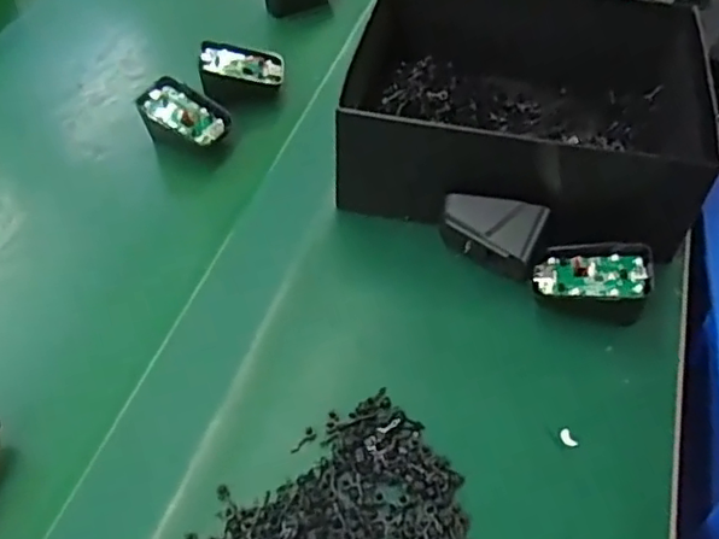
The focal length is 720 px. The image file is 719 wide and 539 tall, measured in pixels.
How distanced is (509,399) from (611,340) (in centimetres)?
7.7

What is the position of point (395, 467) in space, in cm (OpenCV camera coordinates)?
(1.9, 10.5, 38.6)

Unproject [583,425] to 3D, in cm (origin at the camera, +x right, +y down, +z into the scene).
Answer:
(12.5, 8.7, 40.9)

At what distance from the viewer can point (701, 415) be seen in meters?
0.548

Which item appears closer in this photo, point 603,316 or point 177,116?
point 603,316

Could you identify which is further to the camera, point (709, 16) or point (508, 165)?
point (709, 16)

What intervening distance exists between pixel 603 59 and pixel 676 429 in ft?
0.981

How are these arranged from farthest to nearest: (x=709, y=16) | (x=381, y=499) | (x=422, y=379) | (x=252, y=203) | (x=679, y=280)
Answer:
(x=709, y=16)
(x=252, y=203)
(x=679, y=280)
(x=422, y=379)
(x=381, y=499)

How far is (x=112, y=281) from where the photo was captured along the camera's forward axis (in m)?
0.475

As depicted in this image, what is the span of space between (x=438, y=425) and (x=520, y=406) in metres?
0.050

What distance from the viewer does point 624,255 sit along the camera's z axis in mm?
448

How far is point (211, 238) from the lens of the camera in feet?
1.641

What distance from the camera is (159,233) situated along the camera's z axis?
1.658ft

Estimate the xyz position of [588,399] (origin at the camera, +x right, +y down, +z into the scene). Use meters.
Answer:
(0.131, 0.074, 0.419)

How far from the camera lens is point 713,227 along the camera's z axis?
0.552 metres

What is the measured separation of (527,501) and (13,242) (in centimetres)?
37.3

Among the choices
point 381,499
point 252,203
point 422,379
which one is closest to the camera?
point 381,499

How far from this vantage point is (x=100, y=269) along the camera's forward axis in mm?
482

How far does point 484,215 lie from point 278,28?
320 mm

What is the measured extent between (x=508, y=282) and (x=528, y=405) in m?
0.083

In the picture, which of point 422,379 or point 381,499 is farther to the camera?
point 422,379

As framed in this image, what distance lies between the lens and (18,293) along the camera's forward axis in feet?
1.529

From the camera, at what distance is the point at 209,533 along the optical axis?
1.190ft
